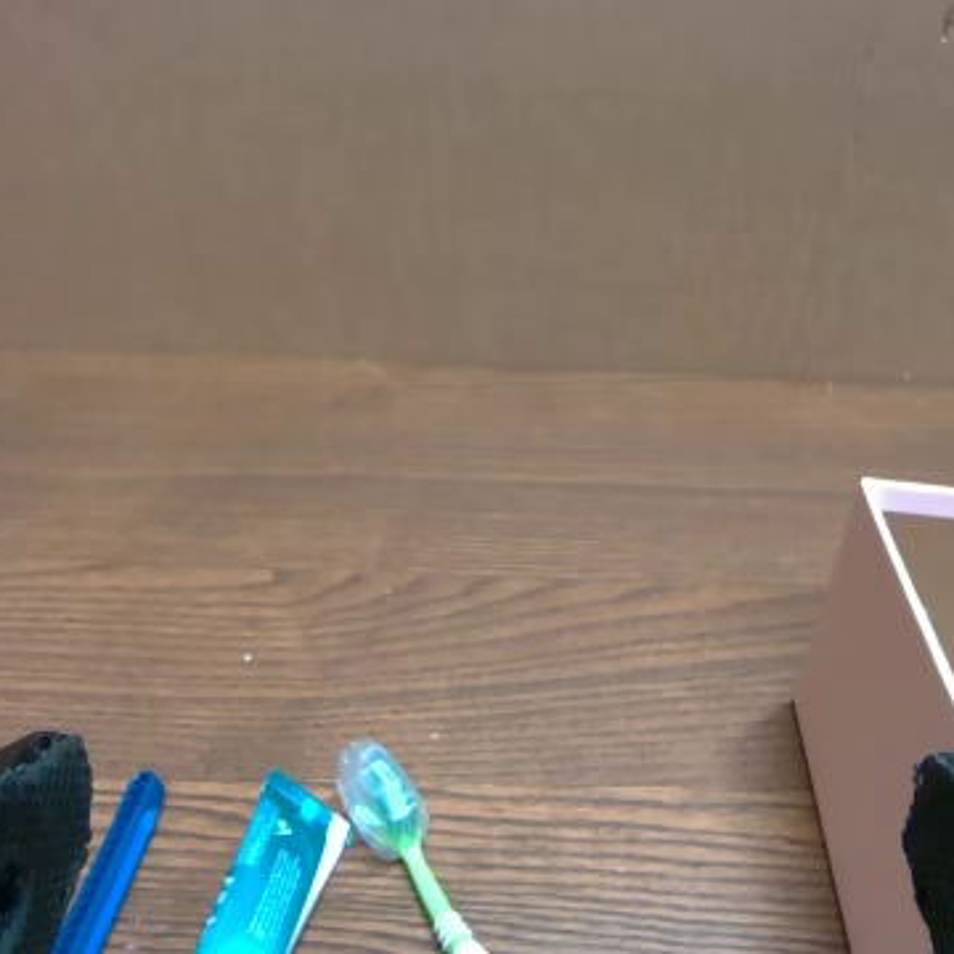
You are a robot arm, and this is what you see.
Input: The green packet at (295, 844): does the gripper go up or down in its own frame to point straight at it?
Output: down
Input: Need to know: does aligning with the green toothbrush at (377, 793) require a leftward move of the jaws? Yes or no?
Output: yes
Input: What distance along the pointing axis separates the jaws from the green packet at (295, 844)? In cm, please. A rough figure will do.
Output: approx. 11 centimetres
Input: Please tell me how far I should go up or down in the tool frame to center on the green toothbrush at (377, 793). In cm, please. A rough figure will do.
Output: down: 13 centimetres
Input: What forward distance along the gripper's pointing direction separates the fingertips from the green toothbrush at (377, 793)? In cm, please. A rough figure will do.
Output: approx. 13 centimetres
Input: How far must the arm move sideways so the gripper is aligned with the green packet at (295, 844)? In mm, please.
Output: left: 60 millimetres
